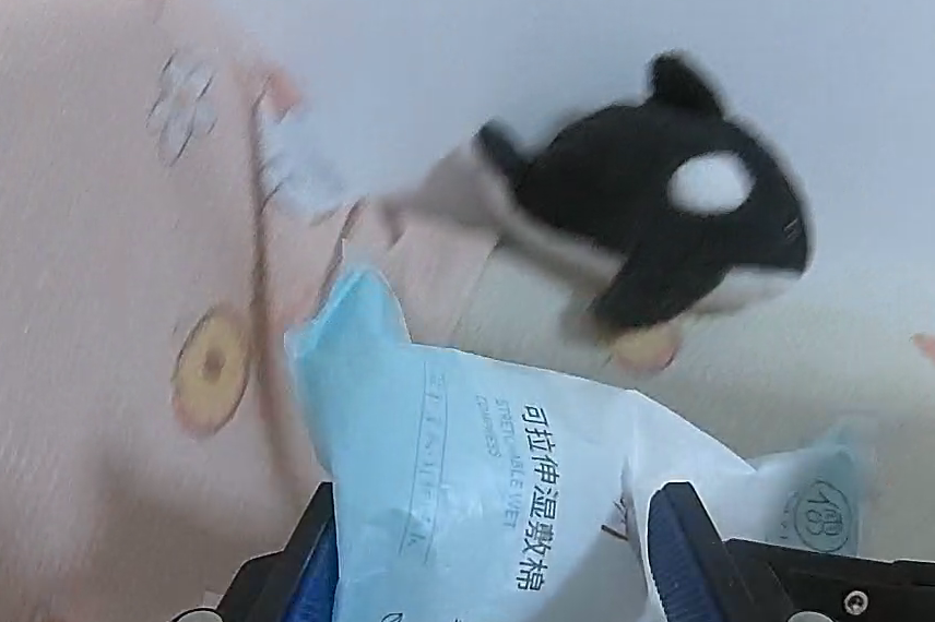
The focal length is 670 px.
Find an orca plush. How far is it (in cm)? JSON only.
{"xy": [659, 198], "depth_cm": 37.5}
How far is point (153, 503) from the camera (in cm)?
31.5
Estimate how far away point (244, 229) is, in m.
0.367
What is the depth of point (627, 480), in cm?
12.2
